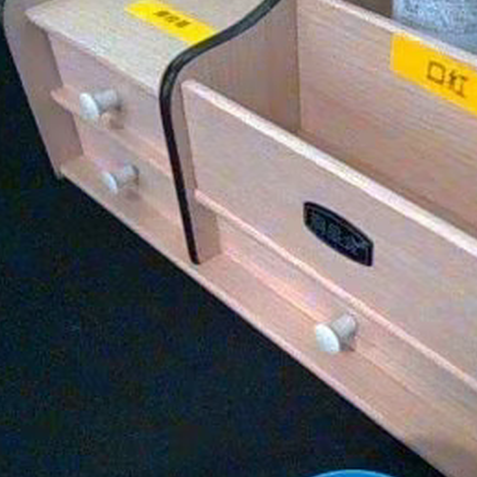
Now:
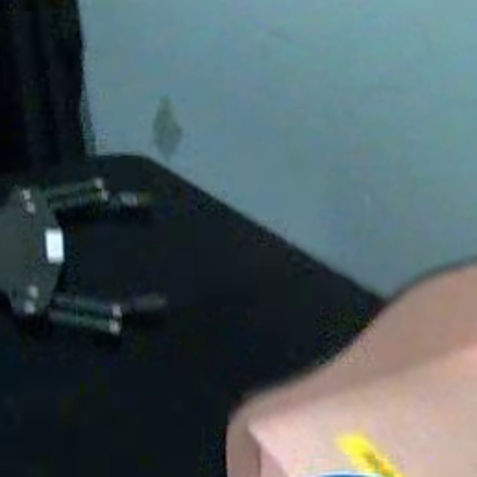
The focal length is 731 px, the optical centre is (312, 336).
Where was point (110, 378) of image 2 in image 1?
out of view
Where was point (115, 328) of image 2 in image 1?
out of view
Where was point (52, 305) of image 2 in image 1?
out of view
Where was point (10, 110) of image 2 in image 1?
out of view
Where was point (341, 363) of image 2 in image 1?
out of view
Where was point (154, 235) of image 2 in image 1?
out of view
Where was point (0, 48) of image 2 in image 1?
out of view
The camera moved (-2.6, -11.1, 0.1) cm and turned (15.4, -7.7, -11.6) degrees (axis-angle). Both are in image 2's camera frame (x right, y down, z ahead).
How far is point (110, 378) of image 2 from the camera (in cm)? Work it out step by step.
Same point in image 1: out of view, so can't triangulate
Depth ≈ 51.3 cm
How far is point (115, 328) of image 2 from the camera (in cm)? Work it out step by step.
Same point in image 1: out of view, so can't triangulate
Depth ≈ 37.1 cm
